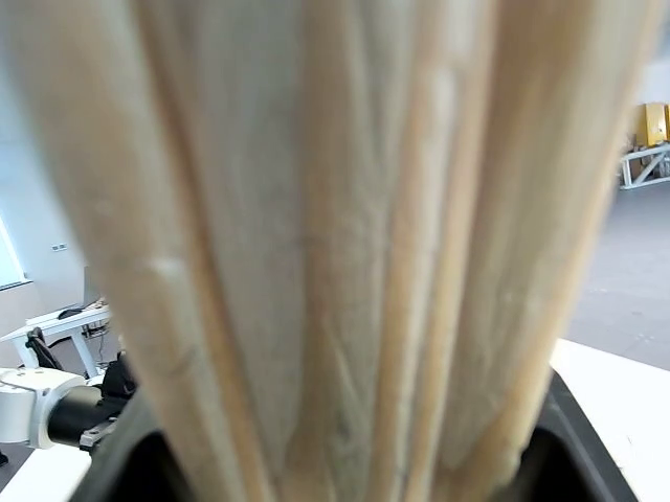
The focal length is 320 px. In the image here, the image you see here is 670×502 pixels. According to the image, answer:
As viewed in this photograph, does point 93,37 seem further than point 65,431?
No

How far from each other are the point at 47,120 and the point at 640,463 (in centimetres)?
36.2

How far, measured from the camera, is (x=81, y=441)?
0.897 feet

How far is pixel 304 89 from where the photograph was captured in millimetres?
41

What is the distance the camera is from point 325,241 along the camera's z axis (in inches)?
1.82

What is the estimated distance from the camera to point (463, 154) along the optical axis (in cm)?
4.5

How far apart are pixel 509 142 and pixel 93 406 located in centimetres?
38.4

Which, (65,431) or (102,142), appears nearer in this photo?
(102,142)

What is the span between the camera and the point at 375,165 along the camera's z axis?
0.044 meters

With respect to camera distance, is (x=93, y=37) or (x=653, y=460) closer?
(x=93, y=37)

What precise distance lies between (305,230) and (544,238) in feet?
0.115

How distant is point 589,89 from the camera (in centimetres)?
4.2

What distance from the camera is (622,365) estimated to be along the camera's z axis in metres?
0.338

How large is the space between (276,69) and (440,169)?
2.5 centimetres

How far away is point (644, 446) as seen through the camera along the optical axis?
0.803 feet

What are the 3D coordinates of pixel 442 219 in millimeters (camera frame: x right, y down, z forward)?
(14, -7, 47)

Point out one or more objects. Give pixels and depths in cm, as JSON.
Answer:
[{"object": "leg", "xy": [335, 252], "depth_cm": 4.7}]

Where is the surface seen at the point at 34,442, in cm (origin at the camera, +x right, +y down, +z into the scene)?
(-27.1, 15.3, 26.9)
